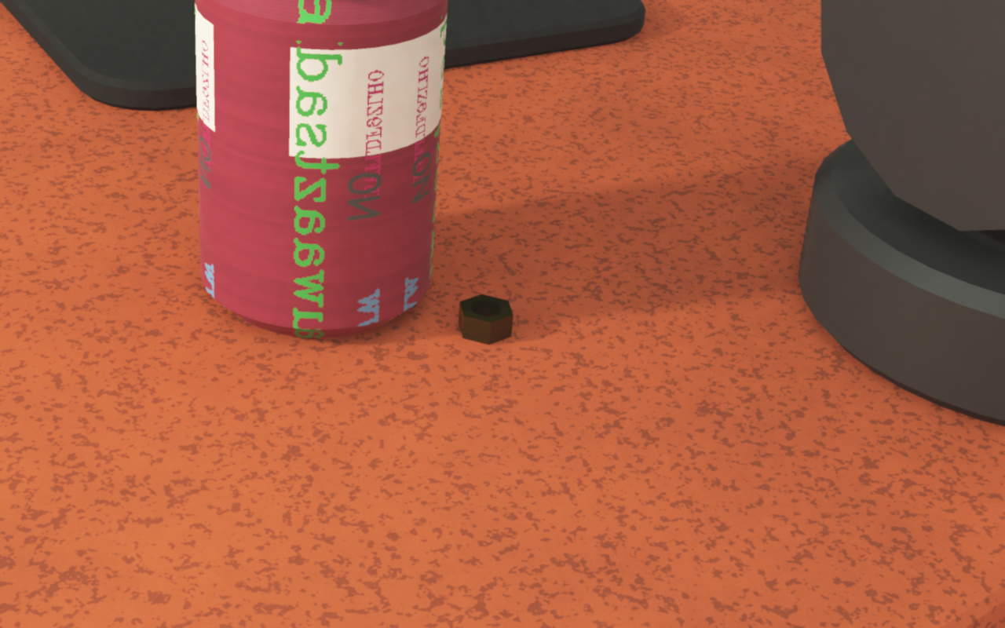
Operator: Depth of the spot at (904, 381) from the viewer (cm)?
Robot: 42.1 cm
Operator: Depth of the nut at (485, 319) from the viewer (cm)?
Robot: 42.9 cm
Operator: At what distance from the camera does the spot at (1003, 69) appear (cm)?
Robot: 38.5 cm
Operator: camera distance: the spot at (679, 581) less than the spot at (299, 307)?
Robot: yes
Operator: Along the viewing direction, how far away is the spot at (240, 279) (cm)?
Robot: 41.8 cm
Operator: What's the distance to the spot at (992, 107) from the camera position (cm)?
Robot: 39.1 cm
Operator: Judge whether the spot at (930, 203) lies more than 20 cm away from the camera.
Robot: yes
